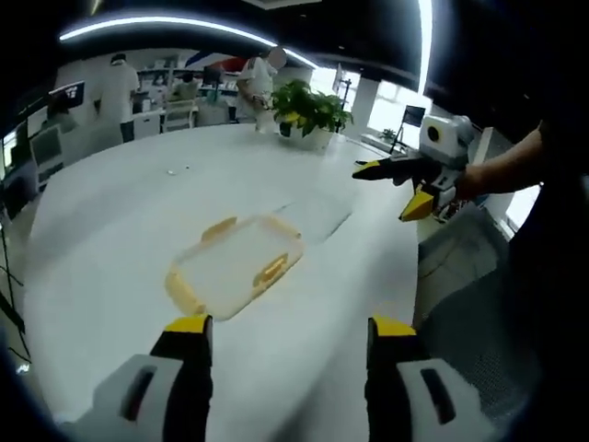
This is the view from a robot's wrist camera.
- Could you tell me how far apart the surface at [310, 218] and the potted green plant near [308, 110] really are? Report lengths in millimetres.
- roughly 579 mm
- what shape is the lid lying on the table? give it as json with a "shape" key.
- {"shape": "rounded rectangle"}
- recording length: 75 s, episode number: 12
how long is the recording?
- 75 s
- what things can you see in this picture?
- there's a table, a clear lid with yellowish clips, a clear container, a leafy plant, a hand-held gripper, a mesh chair and some people in the background.
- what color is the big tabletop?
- the tabletop is white.
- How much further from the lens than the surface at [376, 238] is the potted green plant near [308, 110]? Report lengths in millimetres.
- Just about 333 mm.
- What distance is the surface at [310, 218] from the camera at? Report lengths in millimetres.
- The camera is 377 mm from the surface at [310, 218].
